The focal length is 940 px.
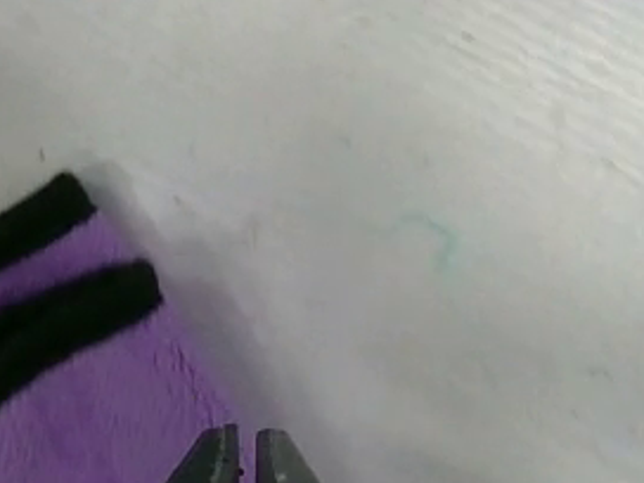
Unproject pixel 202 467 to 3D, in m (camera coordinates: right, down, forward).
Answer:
(-0.016, 0.030, 0.120)

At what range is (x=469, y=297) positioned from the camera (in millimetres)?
197

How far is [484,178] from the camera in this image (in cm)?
19.4

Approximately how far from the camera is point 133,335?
0.198 metres

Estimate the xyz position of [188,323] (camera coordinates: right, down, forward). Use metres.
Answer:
(-0.030, 0.018, 0.203)

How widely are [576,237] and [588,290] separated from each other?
0.036 ft

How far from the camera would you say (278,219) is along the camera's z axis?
0.652 ft

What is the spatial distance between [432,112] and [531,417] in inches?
2.64

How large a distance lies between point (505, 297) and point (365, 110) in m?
0.048

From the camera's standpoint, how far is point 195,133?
198 mm

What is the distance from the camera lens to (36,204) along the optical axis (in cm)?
19.7

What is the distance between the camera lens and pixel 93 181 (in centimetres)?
20.2

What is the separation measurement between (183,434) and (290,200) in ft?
0.181

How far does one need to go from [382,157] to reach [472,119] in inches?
0.76

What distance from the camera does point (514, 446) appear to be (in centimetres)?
19.9

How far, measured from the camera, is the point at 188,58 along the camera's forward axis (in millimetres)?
197

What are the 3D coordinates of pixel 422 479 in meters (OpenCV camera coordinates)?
(0.022, 0.052, 0.202)

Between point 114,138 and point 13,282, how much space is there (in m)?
0.038
